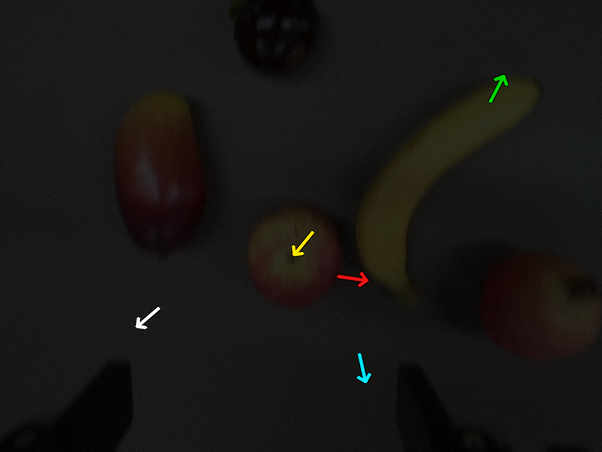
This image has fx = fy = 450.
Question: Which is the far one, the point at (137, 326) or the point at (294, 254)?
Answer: That would be the point at (137, 326).

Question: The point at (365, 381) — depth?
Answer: 0.397 meters from the camera.

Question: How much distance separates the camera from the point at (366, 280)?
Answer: Maybe 0.381 meters.

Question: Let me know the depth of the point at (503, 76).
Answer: Approximately 0.346 meters.

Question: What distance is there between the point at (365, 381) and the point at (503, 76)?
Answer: Close to 0.275 meters.

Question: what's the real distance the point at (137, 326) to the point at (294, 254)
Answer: Approximately 0.176 meters.

